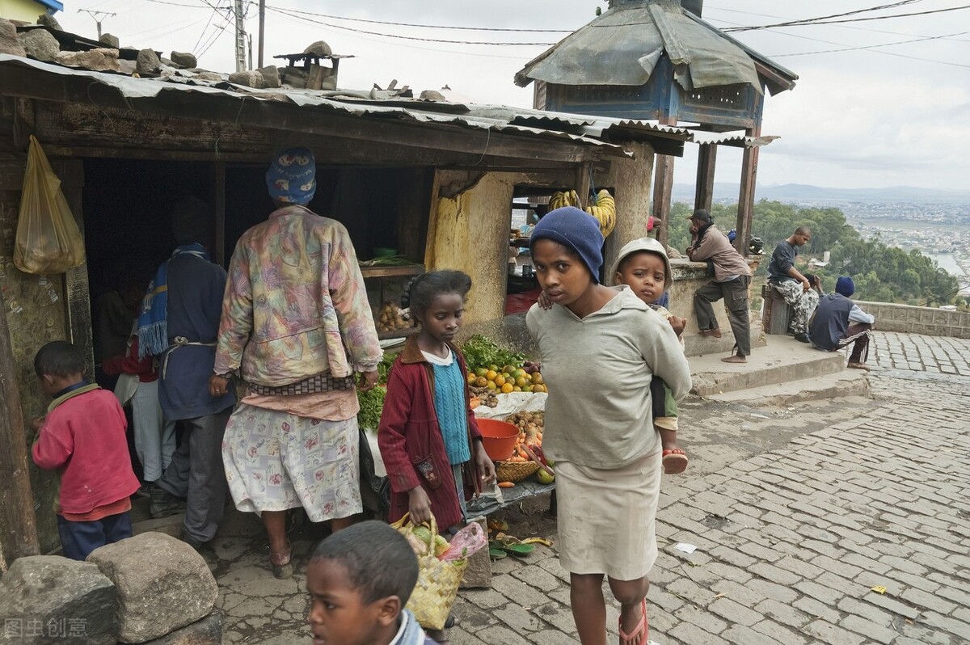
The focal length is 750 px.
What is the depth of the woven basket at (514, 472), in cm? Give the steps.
Edge pixels: (495, 470), (538, 469)
Physical span ~ 27.8 cm
Span in pixels = sqrt((538 - 495)**2 + (470 - 469)**2) = 43 px
Depth = focal length * physical span / span in pixels = 750 * 27.8 / 43 = 484.9 cm
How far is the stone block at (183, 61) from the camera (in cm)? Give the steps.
Edge pixels: (169, 58), (197, 62)
Physical span ~ 19.9 cm
Span in pixels = sqrt((197 - 169)**2 + (62 - 58)**2) = 28 px
Depth = focal length * physical span / span in pixels = 750 * 19.9 / 28 = 533.0 cm
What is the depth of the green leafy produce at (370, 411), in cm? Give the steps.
Edge pixels: (382, 384), (373, 432)
Physical span ~ 30.5 cm
Span in pixels = sqrt((382 - 373)**2 + (432 - 384)**2) = 49 px
Depth = focal length * physical span / span in pixels = 750 * 30.5 / 49 = 466.8 cm
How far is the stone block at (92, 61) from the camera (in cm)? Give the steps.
Edge pixels: (56, 58), (119, 60)
Physical span ~ 29.5 cm
Span in pixels = sqrt((119 - 56)**2 + (60 - 58)**2) = 63 px
Depth = focal length * physical span / span in pixels = 750 * 29.5 / 63 = 351.2 cm
